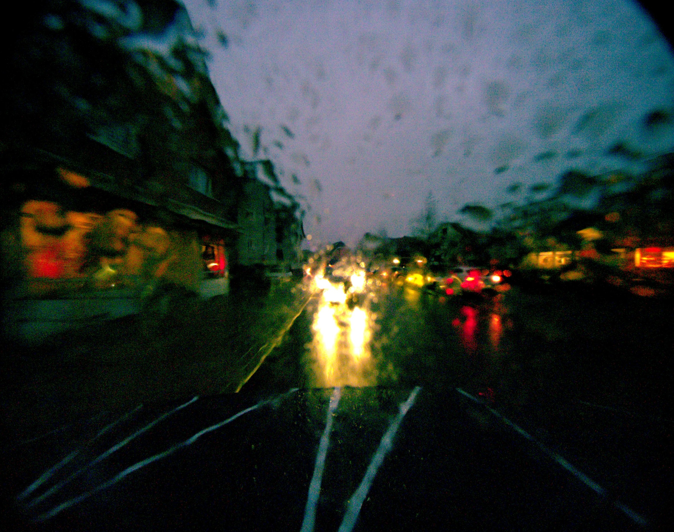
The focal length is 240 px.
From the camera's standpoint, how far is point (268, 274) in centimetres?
2052

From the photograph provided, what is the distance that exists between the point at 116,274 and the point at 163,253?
326 centimetres

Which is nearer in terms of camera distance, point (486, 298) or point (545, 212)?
point (486, 298)

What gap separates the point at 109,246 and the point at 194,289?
145 inches

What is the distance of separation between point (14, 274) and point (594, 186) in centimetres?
3823

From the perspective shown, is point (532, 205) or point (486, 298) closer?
point (486, 298)

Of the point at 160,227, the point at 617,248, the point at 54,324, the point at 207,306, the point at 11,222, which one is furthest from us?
the point at 617,248

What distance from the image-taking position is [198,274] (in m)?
9.85

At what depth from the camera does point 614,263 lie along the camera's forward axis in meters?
22.7

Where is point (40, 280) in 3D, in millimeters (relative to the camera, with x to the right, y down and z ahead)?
(-6219, 249, 4946)

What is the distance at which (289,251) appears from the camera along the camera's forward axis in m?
31.4

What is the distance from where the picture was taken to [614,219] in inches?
851

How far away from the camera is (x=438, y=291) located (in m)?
13.5

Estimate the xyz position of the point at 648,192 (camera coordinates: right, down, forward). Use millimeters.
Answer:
(25108, -6166, 19140)

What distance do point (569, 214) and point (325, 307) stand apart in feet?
96.7

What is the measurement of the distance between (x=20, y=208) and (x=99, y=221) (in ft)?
5.44

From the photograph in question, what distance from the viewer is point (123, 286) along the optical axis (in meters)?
6.77

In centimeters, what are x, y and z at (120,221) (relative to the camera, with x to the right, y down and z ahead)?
(-616, -133, 670)

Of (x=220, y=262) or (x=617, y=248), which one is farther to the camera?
(x=617, y=248)

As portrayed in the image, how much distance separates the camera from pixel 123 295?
266 inches

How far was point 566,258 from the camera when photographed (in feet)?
105

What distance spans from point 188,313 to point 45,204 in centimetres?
435

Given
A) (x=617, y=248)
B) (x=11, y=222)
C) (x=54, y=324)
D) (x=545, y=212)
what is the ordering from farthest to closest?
(x=545, y=212)
(x=617, y=248)
(x=54, y=324)
(x=11, y=222)
